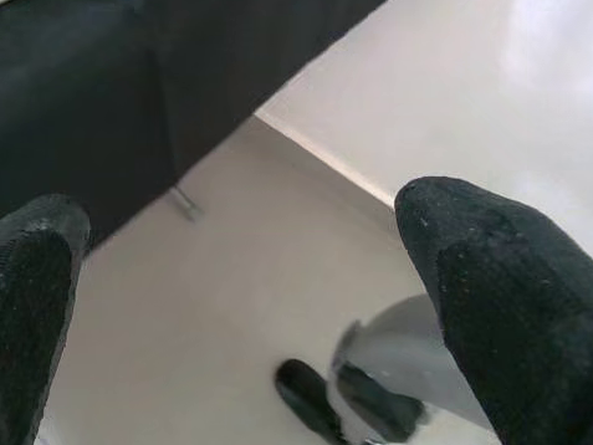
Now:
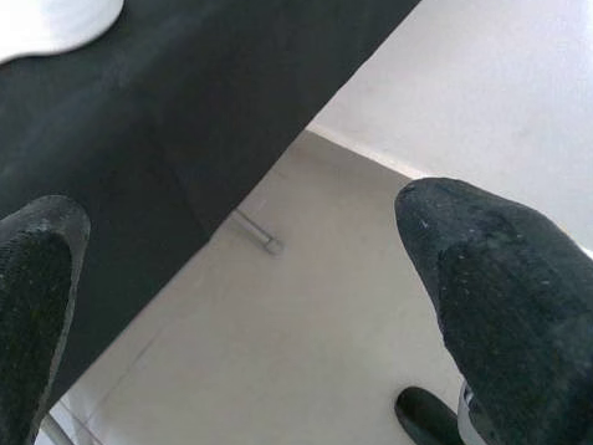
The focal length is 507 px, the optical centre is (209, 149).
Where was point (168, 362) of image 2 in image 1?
hidden
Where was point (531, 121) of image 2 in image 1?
[445, 126]
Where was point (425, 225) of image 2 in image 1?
on the gripper
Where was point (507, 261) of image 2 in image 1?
on the gripper
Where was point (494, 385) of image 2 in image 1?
on the gripper
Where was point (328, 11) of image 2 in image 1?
out of view
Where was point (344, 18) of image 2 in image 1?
out of view
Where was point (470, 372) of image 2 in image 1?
on the gripper
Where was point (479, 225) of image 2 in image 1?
on the gripper
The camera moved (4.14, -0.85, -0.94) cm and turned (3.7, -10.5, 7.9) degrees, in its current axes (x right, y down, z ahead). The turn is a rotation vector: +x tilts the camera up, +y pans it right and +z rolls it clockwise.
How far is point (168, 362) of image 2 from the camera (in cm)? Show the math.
In image 1: hidden, so can't triangulate
Depth ~ 84.7 cm
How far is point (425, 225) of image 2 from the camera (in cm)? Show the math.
In image 1: it moves with the camera, so can't triangulate
Depth ~ 8.7 cm
